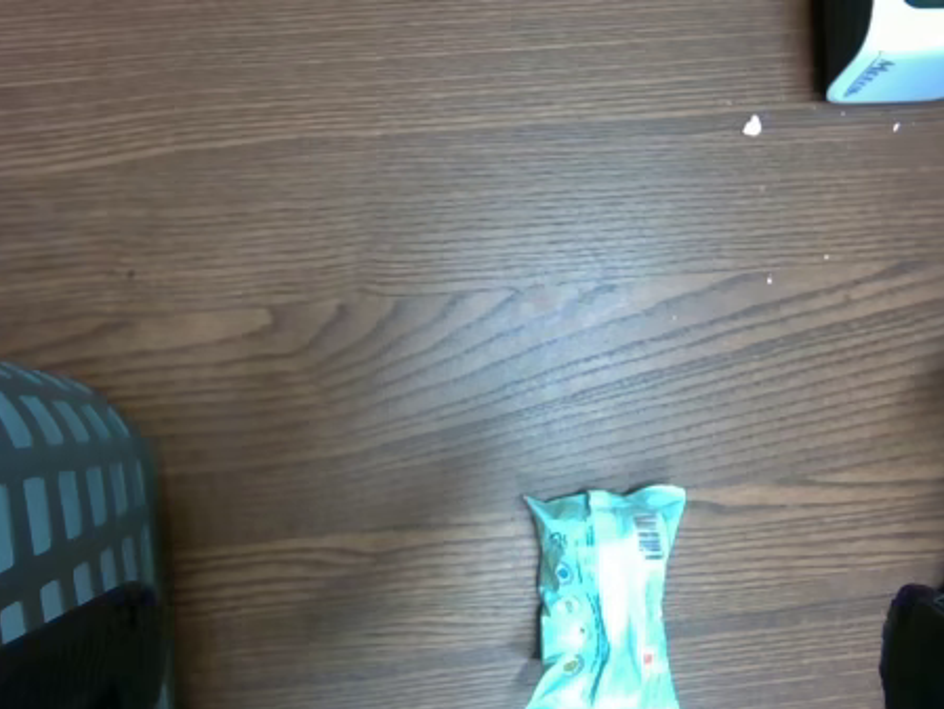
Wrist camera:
Give me the fingertip distance to the teal packet. Give it in cm. Just the number.
26.6
